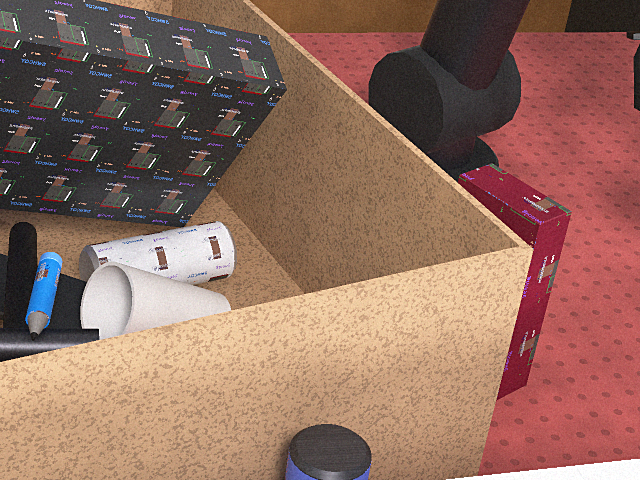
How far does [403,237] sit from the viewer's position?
1018 millimetres

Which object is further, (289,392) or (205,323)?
(289,392)

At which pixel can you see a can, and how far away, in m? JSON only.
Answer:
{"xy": [170, 253], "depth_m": 1.134}

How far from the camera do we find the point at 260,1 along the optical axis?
3.468 m

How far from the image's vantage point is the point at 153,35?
1.004 metres

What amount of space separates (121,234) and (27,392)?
0.513 m

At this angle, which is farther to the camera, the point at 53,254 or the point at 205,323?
the point at 53,254

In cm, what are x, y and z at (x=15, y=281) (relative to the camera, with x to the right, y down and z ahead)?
(-24.1, 3.3, 102.1)

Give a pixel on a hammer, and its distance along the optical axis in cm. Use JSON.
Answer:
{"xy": [19, 299], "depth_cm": 97.6}

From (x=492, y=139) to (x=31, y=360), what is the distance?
2.879ft

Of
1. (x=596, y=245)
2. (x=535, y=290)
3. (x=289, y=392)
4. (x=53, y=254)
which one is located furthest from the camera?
(x=596, y=245)

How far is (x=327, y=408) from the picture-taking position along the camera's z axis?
34.14 inches

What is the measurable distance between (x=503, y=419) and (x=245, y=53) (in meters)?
0.371

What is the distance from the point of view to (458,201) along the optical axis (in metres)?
0.942

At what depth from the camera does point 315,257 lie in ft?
3.792

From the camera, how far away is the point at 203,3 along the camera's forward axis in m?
1.269

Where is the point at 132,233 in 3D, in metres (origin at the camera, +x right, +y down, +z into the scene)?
(-0.180, -0.006, 1.238)

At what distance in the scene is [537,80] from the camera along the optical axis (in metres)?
1.654

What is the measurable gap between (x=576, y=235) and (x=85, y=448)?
707 millimetres
